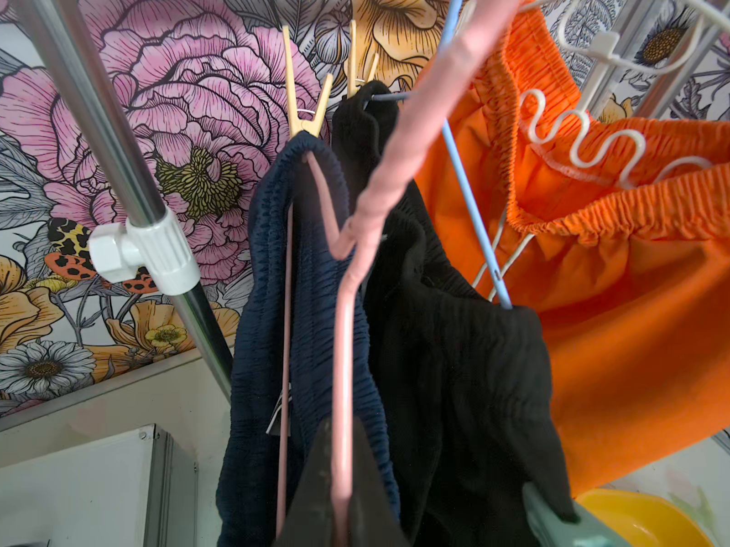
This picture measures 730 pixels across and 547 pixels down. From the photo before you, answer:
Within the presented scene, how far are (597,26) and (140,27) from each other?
66.7 centimetres

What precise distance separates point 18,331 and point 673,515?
2.884 ft

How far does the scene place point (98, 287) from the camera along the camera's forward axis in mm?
397

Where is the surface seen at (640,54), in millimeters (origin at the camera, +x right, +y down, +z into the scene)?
(470, -352, 552)

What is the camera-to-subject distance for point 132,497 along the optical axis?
278 mm

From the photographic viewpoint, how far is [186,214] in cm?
39.4

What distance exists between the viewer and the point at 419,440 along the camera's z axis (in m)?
0.17

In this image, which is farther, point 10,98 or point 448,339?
point 10,98

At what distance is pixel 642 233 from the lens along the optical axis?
22.6 centimetres

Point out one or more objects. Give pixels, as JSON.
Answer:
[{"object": "pink hanger", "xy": [344, 359]}]

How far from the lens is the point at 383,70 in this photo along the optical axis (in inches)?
15.86

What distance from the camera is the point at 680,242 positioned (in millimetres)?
208

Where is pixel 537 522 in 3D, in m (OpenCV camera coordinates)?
(0.060, 0.081, 0.114)

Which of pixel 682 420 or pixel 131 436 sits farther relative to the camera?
pixel 131 436

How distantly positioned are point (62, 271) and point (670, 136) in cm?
60.8

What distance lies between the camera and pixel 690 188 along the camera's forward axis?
19.5 cm

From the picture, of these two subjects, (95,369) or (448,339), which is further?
(95,369)

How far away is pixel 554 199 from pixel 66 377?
0.72 m
